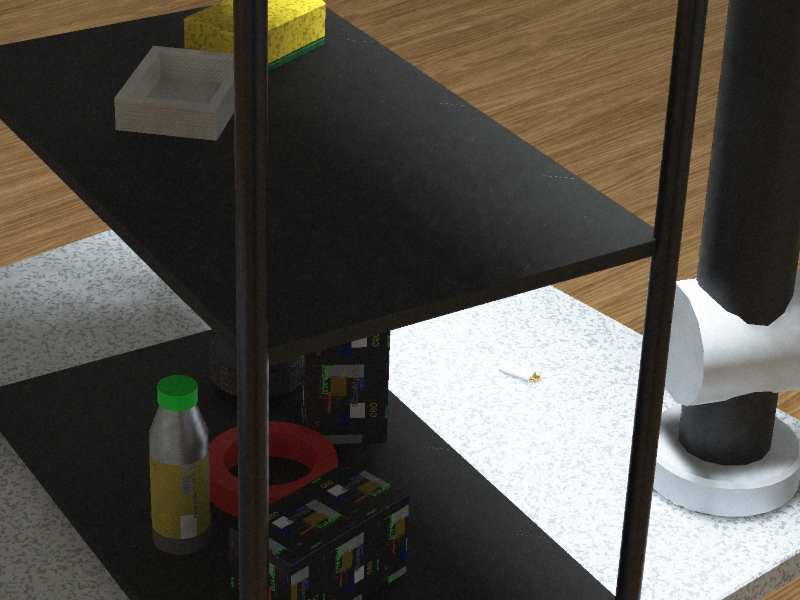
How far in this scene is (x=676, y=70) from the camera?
4.265ft

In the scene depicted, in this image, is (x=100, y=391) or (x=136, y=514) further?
(x=100, y=391)

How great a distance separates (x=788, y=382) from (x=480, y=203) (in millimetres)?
357

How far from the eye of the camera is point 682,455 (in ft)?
5.454

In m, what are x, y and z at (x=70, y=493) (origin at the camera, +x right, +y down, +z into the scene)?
(-0.265, 0.156, 1.629)

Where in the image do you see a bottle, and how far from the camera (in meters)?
[179, 469], 1.524 meters

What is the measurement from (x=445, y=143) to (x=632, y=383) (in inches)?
16.80

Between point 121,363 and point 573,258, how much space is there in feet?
1.958

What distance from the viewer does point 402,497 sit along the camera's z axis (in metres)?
1.512

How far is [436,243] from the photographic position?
1349 millimetres

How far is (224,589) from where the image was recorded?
152.8 cm

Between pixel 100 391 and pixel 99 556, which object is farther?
pixel 100 391

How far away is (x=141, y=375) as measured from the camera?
1.787m

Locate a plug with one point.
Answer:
(518, 372)

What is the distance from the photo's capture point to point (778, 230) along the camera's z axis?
1.546 metres

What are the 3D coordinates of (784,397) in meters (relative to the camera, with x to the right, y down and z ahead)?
(0.582, 0.148, 3.063)

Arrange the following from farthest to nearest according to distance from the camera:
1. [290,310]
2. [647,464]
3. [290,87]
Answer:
[290,87], [647,464], [290,310]

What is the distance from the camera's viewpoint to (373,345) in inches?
65.21

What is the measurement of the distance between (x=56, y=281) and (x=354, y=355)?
41.9 centimetres
